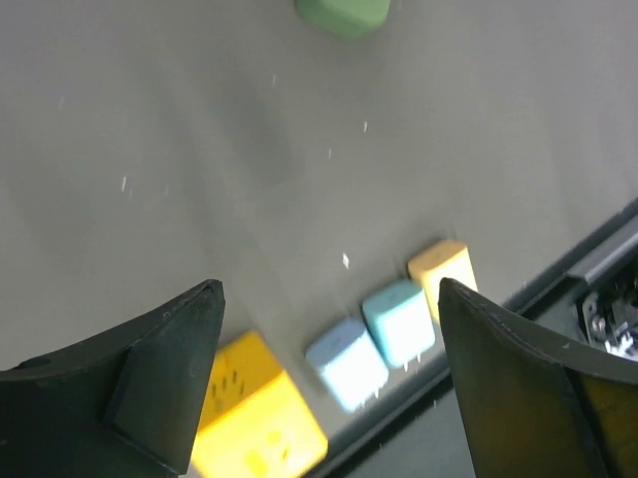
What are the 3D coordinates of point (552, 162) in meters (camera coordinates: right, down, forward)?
(0.206, -0.067, 0.347)

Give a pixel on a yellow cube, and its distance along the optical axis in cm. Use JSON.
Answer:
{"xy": [258, 422], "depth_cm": 20.2}

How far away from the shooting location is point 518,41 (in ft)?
1.001

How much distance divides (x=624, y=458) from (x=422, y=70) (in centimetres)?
26.3

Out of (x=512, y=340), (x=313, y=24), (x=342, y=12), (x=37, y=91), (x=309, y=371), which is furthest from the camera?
(x=309, y=371)

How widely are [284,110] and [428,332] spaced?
179 mm

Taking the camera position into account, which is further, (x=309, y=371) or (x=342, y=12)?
(x=309, y=371)

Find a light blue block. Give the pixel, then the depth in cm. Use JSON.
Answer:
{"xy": [347, 363], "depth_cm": 25.9}

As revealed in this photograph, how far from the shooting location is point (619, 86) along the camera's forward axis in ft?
1.206

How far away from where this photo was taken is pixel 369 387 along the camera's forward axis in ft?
0.886

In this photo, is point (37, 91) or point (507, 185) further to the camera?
point (507, 185)

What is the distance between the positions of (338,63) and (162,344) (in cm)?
20.7

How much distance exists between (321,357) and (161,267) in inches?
4.50

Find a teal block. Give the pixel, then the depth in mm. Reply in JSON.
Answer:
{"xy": [401, 319], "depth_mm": 272}

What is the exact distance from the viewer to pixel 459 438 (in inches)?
13.98

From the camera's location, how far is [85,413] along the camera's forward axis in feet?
0.221

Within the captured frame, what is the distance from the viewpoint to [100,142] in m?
0.202

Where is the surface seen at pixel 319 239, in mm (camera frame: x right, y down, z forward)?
(0, 0, 264)

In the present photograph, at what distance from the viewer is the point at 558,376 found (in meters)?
0.071

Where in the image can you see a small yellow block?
(443, 273)

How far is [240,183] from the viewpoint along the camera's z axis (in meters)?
0.236
